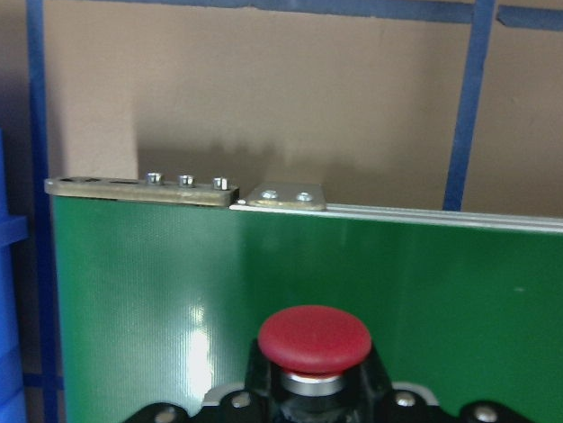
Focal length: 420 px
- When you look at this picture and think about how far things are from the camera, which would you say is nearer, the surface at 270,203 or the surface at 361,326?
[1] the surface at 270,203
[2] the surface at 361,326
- 2
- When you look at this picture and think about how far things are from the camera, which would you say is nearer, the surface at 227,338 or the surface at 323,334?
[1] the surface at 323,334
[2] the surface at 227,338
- 1
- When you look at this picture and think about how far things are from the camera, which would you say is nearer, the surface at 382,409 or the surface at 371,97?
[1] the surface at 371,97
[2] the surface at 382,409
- 2
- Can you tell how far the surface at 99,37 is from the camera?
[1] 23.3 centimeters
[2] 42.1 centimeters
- 1
